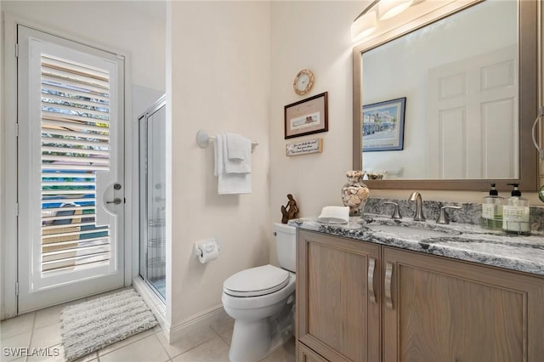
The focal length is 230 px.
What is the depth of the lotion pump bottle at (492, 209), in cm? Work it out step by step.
Edge pixels: (492, 183), (491, 229)
Physical span ~ 19.3 cm
Apparent span = sqrt((492 - 491)**2 + (229 - 183)**2) = 46 px
Distance = focal length * physical span / apparent span = 230 * 19.3 / 46 = 96.5 cm
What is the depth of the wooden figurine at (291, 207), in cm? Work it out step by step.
Edge pixels: (287, 194), (287, 223)
Physical span ~ 22.9 cm
Apparent span = 223 - 194 = 29 px
Distance = focal length * physical span / apparent span = 230 * 22.9 / 29 = 181.6 cm
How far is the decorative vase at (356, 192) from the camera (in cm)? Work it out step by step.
Edge pixels: (362, 171), (351, 214)
Physical span ~ 26.9 cm
Apparent span = sqrt((362 - 351)**2 + (214 - 171)**2) = 44 px
Distance = focal length * physical span / apparent span = 230 * 26.9 / 44 = 140.6 cm
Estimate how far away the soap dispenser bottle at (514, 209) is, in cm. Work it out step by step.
Edge pixels: (516, 183), (516, 234)
Physical span ~ 19.2 cm
Apparent span = 234 - 183 = 51 px
Distance = focal length * physical span / apparent span = 230 * 19.2 / 51 = 86.6 cm
